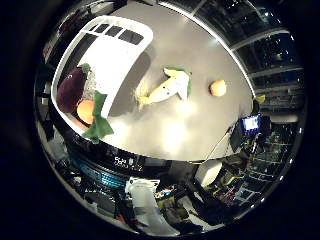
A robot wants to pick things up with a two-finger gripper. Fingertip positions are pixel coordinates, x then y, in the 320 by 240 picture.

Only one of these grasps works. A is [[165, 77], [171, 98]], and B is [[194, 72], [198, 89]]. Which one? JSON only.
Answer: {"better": "A", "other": "misses"}

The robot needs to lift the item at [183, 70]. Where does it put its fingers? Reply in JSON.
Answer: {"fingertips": [[164, 79], [174, 96]]}

